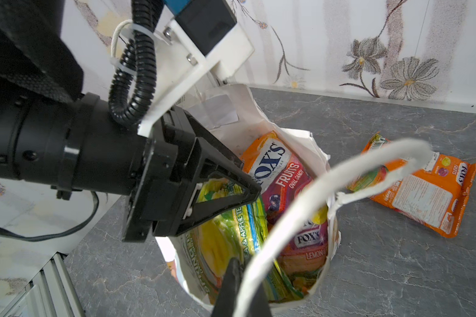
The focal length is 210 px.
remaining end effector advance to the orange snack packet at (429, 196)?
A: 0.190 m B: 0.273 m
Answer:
A
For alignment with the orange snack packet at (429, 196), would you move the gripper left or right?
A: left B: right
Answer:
B
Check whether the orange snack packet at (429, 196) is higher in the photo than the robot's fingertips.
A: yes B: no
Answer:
A
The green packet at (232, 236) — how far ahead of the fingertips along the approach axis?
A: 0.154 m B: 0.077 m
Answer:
B
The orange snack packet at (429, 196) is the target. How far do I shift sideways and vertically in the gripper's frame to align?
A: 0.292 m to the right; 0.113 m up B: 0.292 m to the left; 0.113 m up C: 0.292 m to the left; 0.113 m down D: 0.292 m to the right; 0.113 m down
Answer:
D
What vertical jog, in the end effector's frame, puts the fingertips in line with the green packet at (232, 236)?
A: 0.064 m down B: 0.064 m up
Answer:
A
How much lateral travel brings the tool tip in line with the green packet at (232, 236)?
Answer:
0.006 m to the left.
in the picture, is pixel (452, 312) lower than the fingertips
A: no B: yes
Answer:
B
